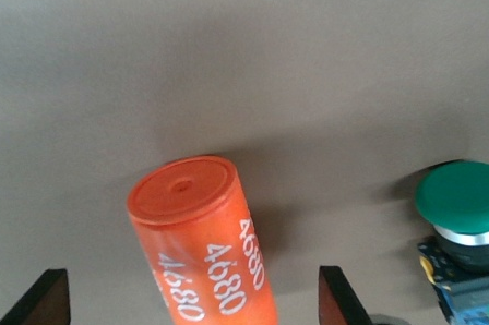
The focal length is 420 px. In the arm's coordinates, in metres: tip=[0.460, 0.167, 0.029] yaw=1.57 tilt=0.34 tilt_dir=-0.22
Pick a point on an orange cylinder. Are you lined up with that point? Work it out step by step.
Orange cylinder: pixel (204, 259)
Going straight down, the gripper lands at: (196, 276)
Offset right in the picture ~ 0.004 m
Offset up in the picture ~ 0.012 m
Picture right, in the arm's axes = (cos(yaw), sin(yaw)) = (cos(1.57), sin(1.57)) = (0.001, 1.000)
Picture up, in the arm's axes = (-sin(yaw), cos(yaw)) = (-1.000, 0.001)
Move = offset right * picture right + offset up * picture up = 0.004 * (0.001, 1.000) + 0.012 * (-1.000, 0.001) = (-0.012, 0.004) m
Target = tip + move = (0.460, 0.167) + (-0.012, 0.004) = (0.448, 0.171) m
Distance to move = sqrt((-0.012)**2 + 0.004**2) = 0.013 m
Lined up (within 0.02 m)? 0.013 < 0.02, so yes
